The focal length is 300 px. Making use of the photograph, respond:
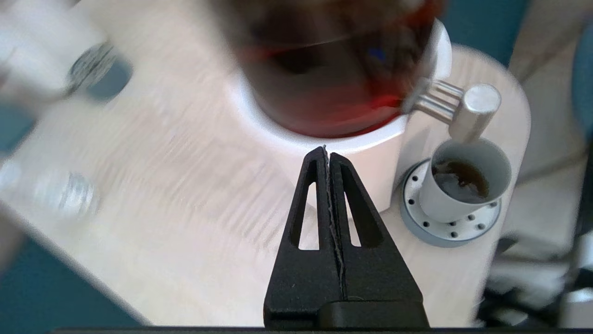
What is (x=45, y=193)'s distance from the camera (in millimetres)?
506

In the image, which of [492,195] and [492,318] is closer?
[492,195]

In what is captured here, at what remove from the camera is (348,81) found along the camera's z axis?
0.646 ft

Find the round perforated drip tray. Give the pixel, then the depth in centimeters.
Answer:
[452, 227], 38.5 centimeters

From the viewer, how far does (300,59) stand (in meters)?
0.178

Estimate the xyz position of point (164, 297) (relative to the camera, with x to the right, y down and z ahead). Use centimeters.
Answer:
(-21.5, 20.6, 48.0)

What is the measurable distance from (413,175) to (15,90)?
1.007 m

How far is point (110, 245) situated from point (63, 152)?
28.1 centimetres

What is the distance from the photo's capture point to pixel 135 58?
73.3 cm

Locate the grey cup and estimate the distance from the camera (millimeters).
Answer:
(463, 183), 351 millimeters

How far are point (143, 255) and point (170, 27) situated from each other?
56.5 centimetres

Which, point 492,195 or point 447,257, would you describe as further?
point 447,257

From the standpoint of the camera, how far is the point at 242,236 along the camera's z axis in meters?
0.493

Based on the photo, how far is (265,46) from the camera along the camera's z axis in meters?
0.175

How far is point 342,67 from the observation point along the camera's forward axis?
184 millimetres

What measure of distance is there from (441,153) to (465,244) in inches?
6.26

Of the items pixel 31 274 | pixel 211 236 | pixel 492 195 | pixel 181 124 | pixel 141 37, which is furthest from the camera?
pixel 31 274

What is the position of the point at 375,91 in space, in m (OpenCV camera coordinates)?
(0.055, -0.055, 0.212)

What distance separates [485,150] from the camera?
31.8 centimetres
